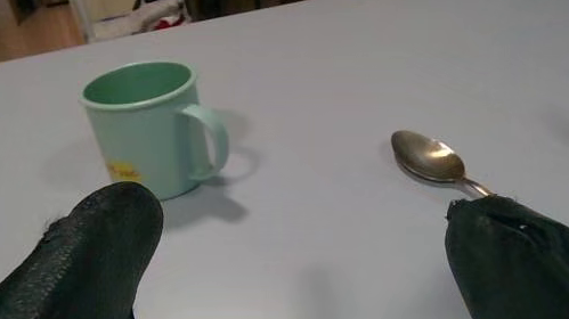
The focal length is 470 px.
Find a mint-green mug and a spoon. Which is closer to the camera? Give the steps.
Mint-green mug: at (149, 121), depth ≈ 28.7 cm
Spoon: at (425, 157), depth ≈ 32.3 cm
Depths: 28.7 < 32.3
Closer: mint-green mug
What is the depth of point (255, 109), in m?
0.43
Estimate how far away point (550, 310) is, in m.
0.07
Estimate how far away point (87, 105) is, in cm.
28.4
